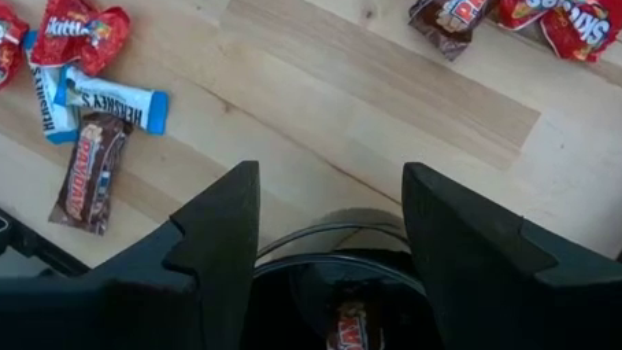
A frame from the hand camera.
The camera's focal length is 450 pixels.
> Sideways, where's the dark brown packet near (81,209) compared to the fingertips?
Left: 18.0 centimetres
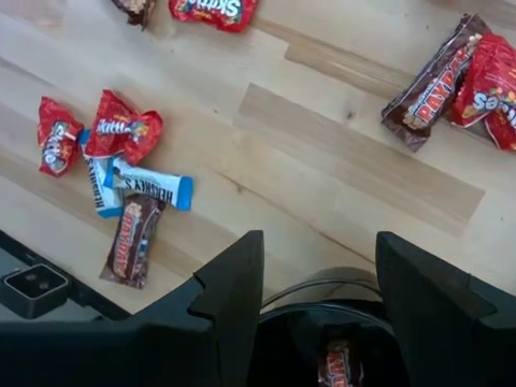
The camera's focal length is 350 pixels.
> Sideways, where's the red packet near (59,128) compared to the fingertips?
Left: 25.0 centimetres
